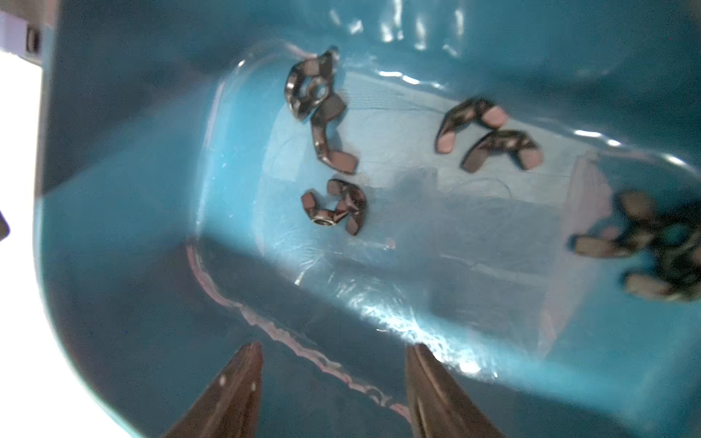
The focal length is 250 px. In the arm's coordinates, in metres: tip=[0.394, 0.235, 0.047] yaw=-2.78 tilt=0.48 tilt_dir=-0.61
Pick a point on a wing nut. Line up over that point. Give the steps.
Wing nut: at (354, 196)
Spot straight below the gripper: (358, 319)
Gap right in the image ≈ -0.002 m
Gap up in the image ≈ 0.059 m
Image right, in the arm's axes = (cos(yaw), sin(yaw)) = (cos(-2.78), sin(-2.78)) = (-0.935, -0.354)
Image up, in the arm's axes = (-sin(yaw), cos(yaw)) = (0.354, -0.935)
Move = gap right × image right + gap up × image up = -0.002 × (-0.935, -0.354) + 0.059 × (0.354, -0.935) = (0.023, -0.054) m
Goal = tip + move = (0.394, 0.235) + (0.023, -0.054) = (0.417, 0.181) m
Distance to move = √(0.023² + (-0.054)²) = 0.059 m
Already lined up (within 0.02 m)? 0.059 ≥ 0.02, so no
